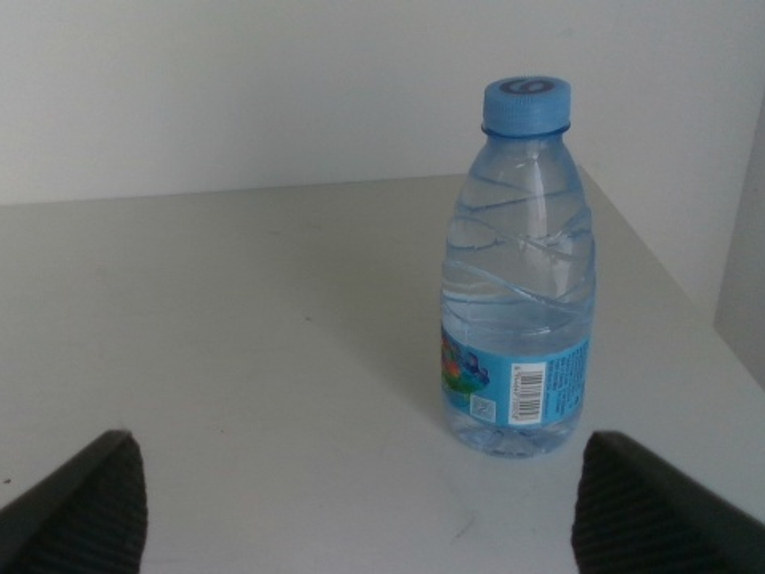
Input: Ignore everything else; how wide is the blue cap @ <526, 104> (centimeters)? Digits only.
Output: 3.2
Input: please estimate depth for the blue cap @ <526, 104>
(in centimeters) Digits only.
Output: 26.4
